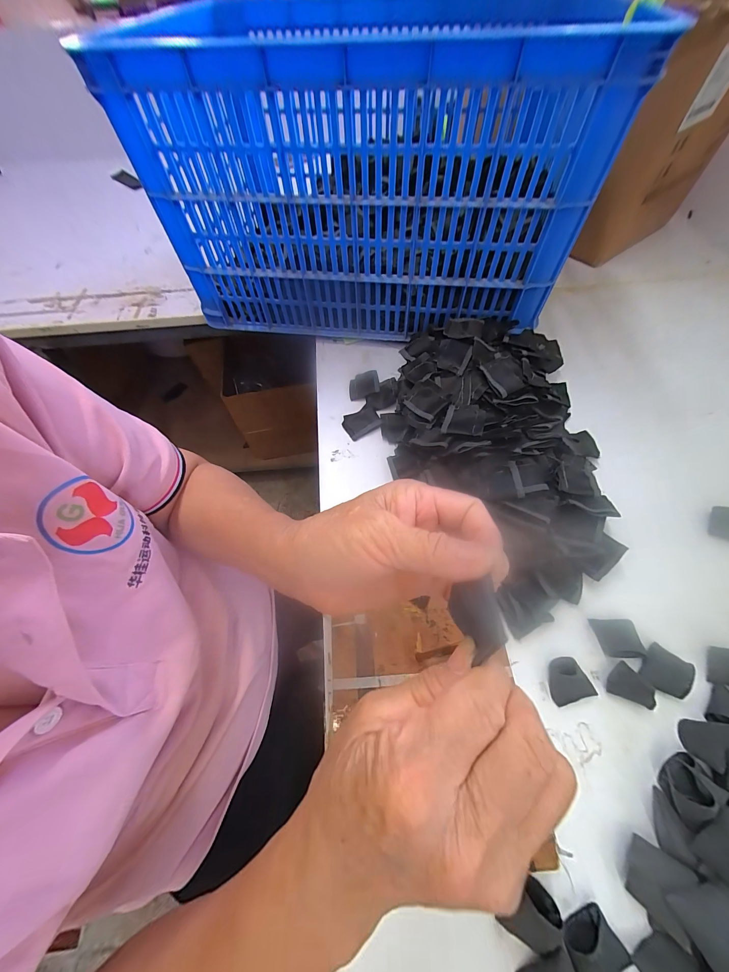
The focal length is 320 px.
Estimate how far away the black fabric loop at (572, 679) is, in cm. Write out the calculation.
Edge pixels: (561, 657), (577, 702)
Physical span ~ 4.8 cm
Span in pixels = sqrt((577 - 561)**2 + (702 - 657)**2) = 48 px
Depth = focal length * physical span / span in pixels = 320 * 4.8 / 48 = 32.0 cm
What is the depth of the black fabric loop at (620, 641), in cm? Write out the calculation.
Edge pixels: (588, 620), (645, 656)
Physical span ~ 6.9 cm
Span in pixels = sqrt((645 - 588)**2 + (656 - 620)**2) = 67 px
Depth = focal length * physical span / span in pixels = 320 * 6.9 / 67 = 33.0 cm
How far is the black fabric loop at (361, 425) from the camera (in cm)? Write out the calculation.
Edge pixels: (345, 431), (378, 413)
Physical span ~ 5.7 cm
Span in pixels = sqrt((378 - 345)**2 + (431 - 413)**2) = 38 px
Depth = focal length * physical span / span in pixels = 320 * 5.7 / 38 = 48.0 cm
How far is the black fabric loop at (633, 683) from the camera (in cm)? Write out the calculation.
Edge pixels: (605, 681), (656, 703)
Physical span ~ 5.3 cm
Span in pixels = sqrt((656 - 605)**2 + (703 - 681)**2) = 56 px
Depth = focal length * physical span / span in pixels = 320 * 5.3 / 56 = 30.3 cm
